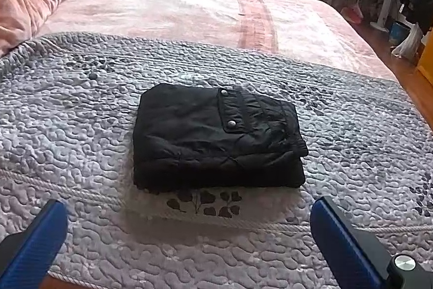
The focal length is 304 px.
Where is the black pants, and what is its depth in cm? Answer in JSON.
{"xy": [219, 140], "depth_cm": 52.9}
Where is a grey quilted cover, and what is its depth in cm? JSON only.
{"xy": [31, 123], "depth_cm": 61.2}
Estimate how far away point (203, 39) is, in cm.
103.8
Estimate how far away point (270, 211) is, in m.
0.518
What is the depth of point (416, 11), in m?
2.044
